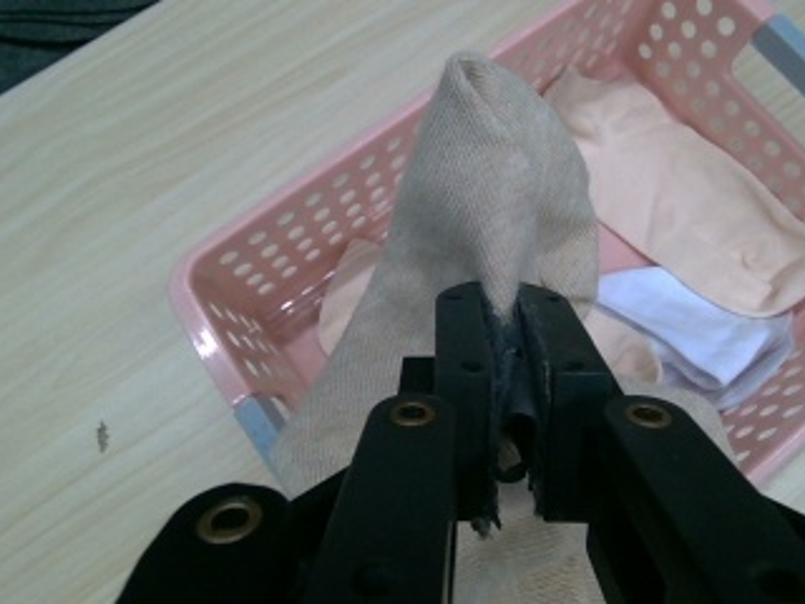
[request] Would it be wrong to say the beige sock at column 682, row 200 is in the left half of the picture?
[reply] yes
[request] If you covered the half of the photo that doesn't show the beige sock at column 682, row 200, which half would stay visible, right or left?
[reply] right
